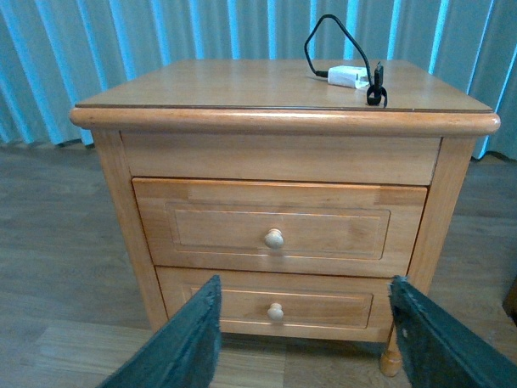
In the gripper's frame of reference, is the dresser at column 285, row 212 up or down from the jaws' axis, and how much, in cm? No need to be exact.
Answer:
16 cm down
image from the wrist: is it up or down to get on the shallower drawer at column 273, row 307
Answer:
down
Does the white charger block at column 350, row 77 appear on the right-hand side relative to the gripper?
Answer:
yes
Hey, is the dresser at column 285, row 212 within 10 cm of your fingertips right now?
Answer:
no
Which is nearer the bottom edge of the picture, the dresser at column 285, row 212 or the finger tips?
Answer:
the finger tips
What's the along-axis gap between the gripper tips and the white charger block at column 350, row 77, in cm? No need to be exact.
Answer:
around 41 cm
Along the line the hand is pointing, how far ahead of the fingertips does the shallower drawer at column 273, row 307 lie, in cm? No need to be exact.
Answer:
around 30 cm
